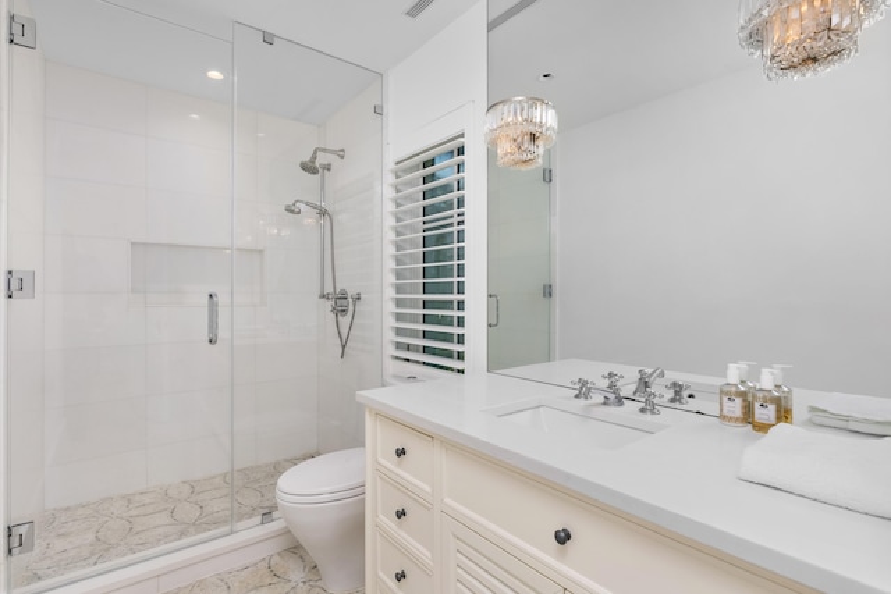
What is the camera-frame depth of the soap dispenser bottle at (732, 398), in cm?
102.7
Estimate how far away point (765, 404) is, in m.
0.963
